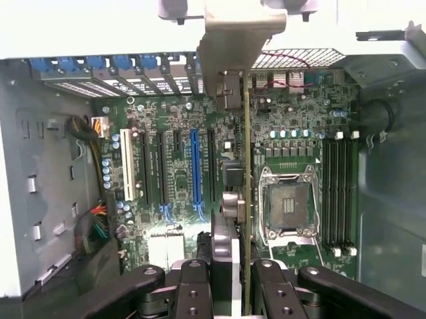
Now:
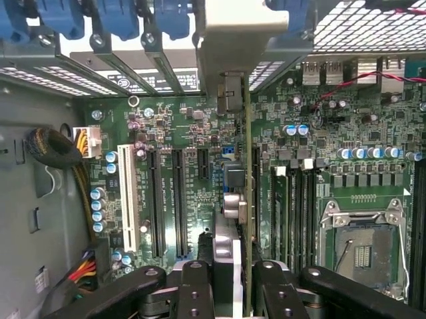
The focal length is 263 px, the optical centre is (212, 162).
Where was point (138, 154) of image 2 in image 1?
[134, 135]
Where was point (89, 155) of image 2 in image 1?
[102, 136]
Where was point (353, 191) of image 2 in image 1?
[280, 160]
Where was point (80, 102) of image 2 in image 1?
[94, 101]
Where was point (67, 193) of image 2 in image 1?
[87, 160]
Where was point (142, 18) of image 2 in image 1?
[133, 60]
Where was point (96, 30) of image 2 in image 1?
[111, 65]
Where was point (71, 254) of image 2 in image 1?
[90, 201]
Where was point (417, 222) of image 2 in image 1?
[324, 181]
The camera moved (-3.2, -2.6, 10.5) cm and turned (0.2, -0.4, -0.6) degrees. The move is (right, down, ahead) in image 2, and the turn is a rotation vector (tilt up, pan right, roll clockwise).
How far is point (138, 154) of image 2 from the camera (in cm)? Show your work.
In image 1: (134, 135)
Lens distortion: small
With the camera's turn undone = (134, 135) rotated by (-0.2, 0.4, 0.6) degrees = (136, 135)
Shift in y = 135 - 154 = -19 px
Pixels from centre = 135 - 162 = -27 px
Depth = (focal length * move down - pixels from centre * move ahead) / shift = (263 * (-2.6) - (-27) * 10.5) / (-19) = (-683.8 - (-283.5)) / (-19) = -400.3 / (-19) = 21.1 cm
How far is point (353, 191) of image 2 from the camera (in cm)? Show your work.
In image 1: (280, 160)
Lens distortion: small
With the camera's turn undone = (280, 160) rotated by (-0.2, 0.4, 0.6) degrees = (282, 162)
Shift in x = 282 - 353 = -71 px
Pixels from centre = 282 - 212 = 70 px
Depth = (focal length * move right - pixels from centre * move ahead) / shift = (263 * (-3.2) - 70 * 10.5) / (-71) = (-841.6 - 735) / (-71) = -1576.6 / (-71) = 22.2 cm
